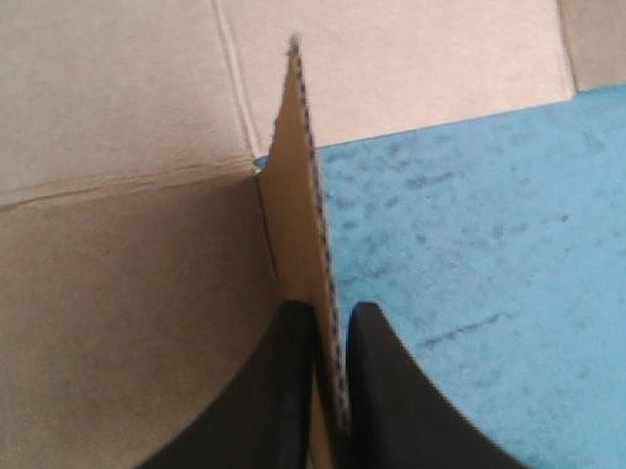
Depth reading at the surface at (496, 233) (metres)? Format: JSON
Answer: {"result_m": 0.192}
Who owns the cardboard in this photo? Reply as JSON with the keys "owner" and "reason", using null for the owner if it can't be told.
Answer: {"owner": null, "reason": "The photo doesn't show who owns the cardboard."}
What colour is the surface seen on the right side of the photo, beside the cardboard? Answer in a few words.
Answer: Blue, with darker marks.
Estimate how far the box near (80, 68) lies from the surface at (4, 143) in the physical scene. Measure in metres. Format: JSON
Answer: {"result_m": 0.028}
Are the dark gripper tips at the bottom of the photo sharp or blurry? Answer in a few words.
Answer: They are blurry.
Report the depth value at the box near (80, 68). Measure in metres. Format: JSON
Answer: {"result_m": 0.164}
